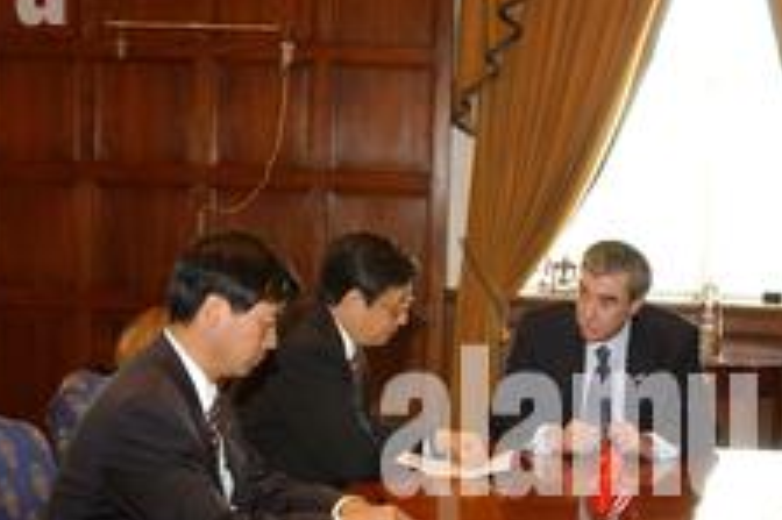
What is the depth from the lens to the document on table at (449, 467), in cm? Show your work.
Edges: (395, 463), (512, 463)
True size across the line of sight ≈ 29.2 cm
Size in pixels = 512 − 395 = 117 px
Focal length ≈ 1690 px
Depth = focal length × true size / size in pixels = 1690 × 29.2 / 117 = 421.8 cm
